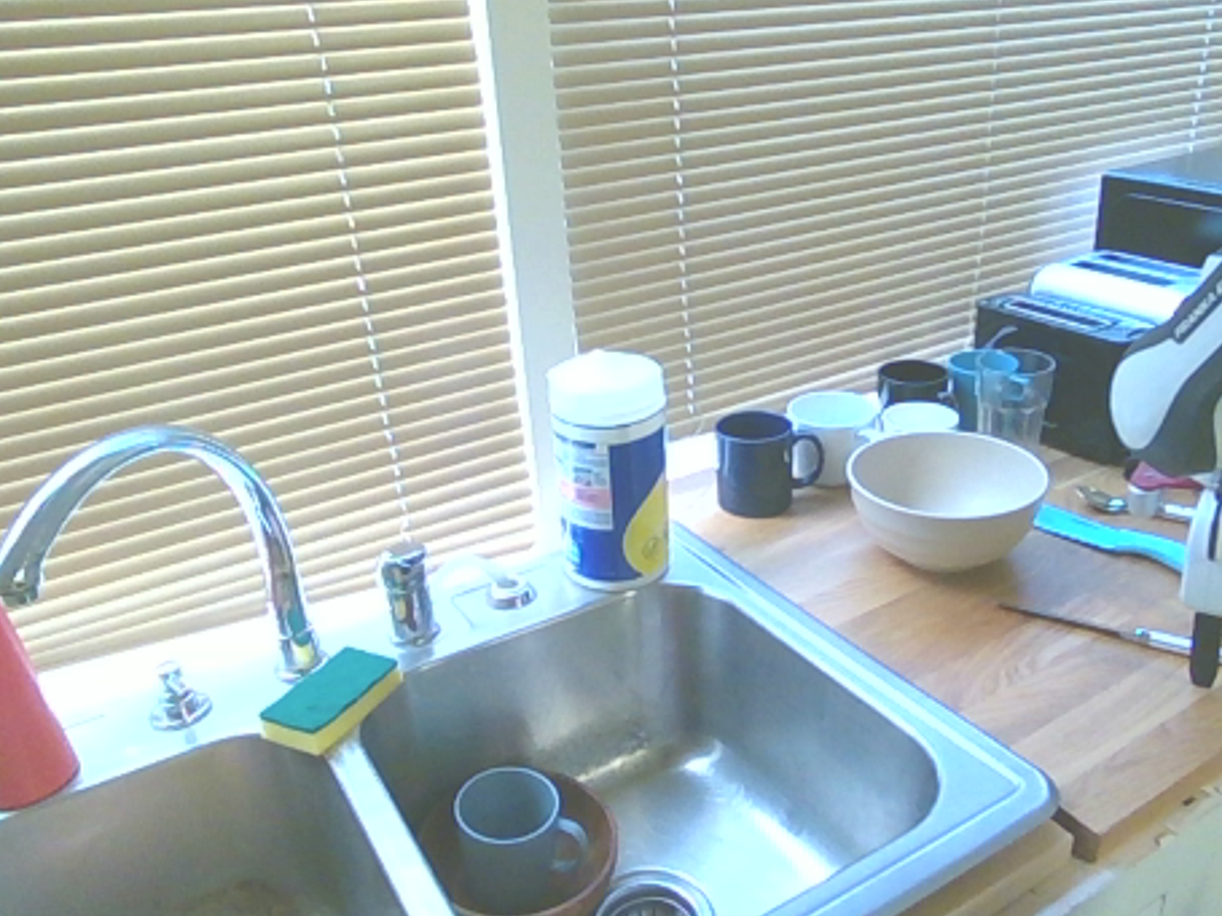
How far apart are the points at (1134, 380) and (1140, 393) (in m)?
0.011
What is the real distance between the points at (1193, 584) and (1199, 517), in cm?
5.0
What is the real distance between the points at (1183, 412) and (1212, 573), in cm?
17.3
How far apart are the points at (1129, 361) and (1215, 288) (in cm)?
9.6
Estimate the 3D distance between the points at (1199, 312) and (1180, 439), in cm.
8.4
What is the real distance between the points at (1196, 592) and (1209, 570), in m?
0.020
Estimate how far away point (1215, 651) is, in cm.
82.7
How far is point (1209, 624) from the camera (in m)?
0.817
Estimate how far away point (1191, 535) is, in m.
0.764
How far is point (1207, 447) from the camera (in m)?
0.669
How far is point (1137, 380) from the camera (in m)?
0.686
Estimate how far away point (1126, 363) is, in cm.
70.3
